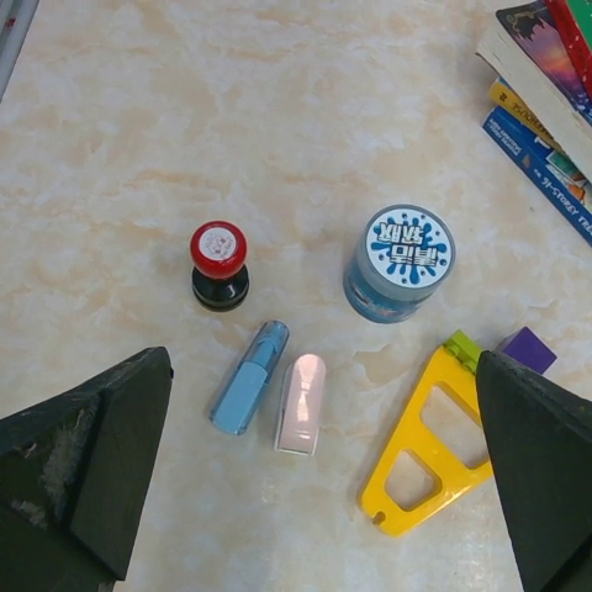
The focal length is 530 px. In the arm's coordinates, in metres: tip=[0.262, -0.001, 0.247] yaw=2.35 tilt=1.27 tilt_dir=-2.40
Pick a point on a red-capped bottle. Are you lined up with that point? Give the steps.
Red-capped bottle: pixel (218, 265)
Spot straight below the gripper: (272, 457)
Gap right in the image ≈ -0.042 m
Gap up in the image ≈ 0.105 m
Image right, in the arm's axes = (cos(yaw), sin(yaw)) = (cos(2.35), sin(2.35)) = (-0.703, 0.711)
Image up, in the arm's axes = (-sin(yaw), cos(yaw)) = (-0.711, -0.703)
Move = gap right * image right + gap up * image up = -0.042 * (-0.703, 0.711) + 0.105 * (-0.711, -0.703) = (-0.045, -0.104) m
New position = tip + move = (0.262, -0.001) + (-0.045, -0.104) = (0.217, -0.105) m
Length of the move = sqrt((-0.045)^2 + (-0.104)^2) = 0.113 m
Lined up (within 0.02 m)? 0.113 >= 0.02, so no
